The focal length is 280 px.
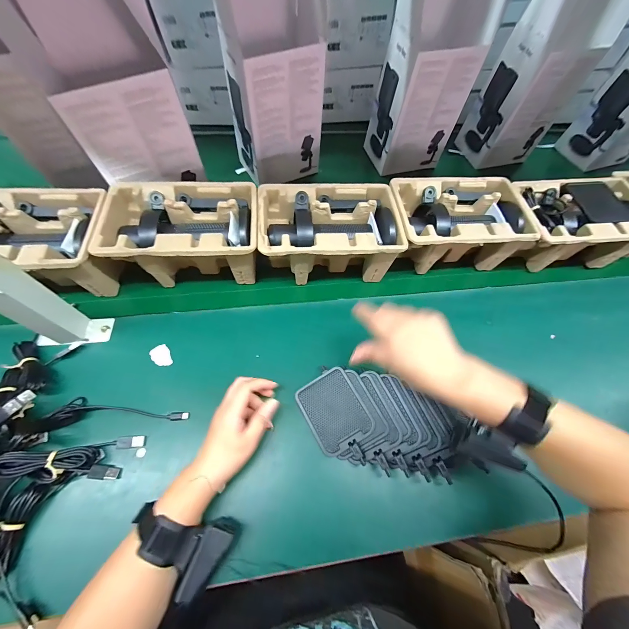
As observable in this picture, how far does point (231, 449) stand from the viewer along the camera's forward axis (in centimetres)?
31.7

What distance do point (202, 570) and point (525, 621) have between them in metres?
0.580

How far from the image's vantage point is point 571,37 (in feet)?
2.002

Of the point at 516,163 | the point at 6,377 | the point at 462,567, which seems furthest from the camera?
the point at 516,163

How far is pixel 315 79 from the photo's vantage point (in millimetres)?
479

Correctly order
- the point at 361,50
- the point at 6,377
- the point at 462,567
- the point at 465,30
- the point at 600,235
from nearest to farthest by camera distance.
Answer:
the point at 462,567 → the point at 6,377 → the point at 600,235 → the point at 465,30 → the point at 361,50

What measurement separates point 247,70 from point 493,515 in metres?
0.737

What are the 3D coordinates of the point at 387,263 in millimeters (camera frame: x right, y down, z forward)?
(124, -86, 471)

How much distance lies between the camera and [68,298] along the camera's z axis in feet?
1.508

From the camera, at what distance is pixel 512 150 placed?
0.695 meters

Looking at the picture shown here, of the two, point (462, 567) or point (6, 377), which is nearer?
point (462, 567)

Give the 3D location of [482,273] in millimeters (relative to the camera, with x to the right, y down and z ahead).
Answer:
(332, -82, 551)

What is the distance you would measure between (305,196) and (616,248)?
0.577 meters

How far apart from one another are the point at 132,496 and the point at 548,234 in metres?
0.717

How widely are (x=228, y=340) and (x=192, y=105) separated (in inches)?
22.93

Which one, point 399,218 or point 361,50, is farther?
point 361,50

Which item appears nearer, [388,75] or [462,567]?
[462,567]

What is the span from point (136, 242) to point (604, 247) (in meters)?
0.819

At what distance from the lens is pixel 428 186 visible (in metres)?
0.493

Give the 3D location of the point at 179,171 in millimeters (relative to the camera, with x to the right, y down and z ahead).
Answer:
(-234, -248, 484)

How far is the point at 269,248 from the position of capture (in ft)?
1.324

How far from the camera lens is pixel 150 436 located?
37.0 centimetres

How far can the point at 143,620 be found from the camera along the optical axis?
0.272 m
